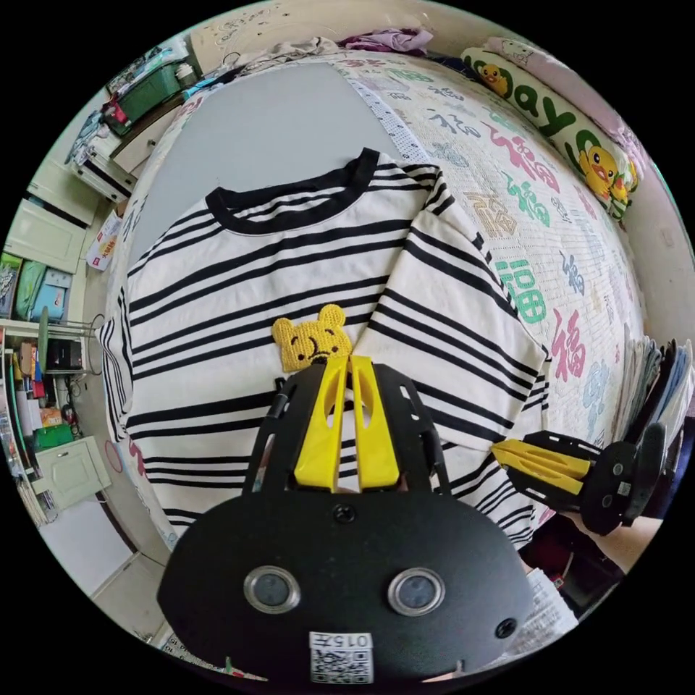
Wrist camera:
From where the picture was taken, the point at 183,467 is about 15.8 cm away.
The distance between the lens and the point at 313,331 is 15.8 cm.
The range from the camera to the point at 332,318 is 16.1 cm.
